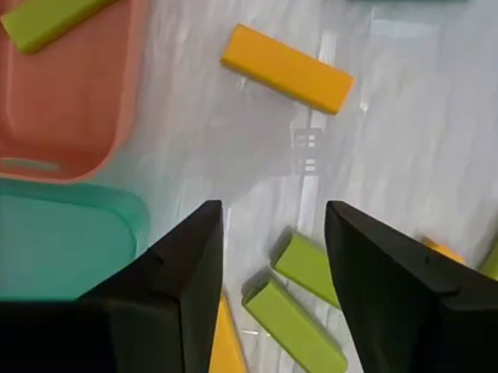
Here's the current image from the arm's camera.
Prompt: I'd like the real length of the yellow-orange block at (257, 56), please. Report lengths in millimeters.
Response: 76 mm.

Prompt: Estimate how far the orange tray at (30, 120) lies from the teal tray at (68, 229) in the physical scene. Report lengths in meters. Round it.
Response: 0.07 m.

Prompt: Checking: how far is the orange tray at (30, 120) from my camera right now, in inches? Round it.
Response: 10 in.

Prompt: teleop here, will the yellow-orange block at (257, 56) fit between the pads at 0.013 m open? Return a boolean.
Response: False

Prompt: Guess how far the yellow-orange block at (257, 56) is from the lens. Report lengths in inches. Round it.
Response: 9 in.

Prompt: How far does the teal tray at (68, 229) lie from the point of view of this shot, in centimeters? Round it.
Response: 26 cm.

